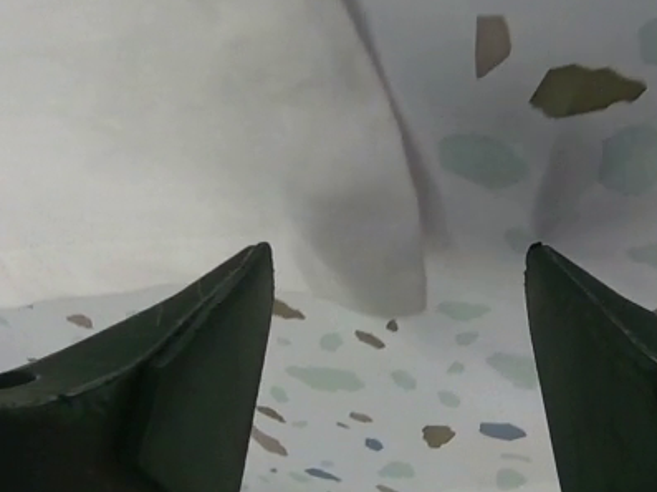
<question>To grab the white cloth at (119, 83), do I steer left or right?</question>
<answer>left</answer>
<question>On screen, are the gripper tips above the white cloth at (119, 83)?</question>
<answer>no</answer>
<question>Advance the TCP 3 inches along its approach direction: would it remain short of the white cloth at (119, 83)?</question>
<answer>no</answer>
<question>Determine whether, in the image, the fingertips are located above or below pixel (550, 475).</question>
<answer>above</answer>
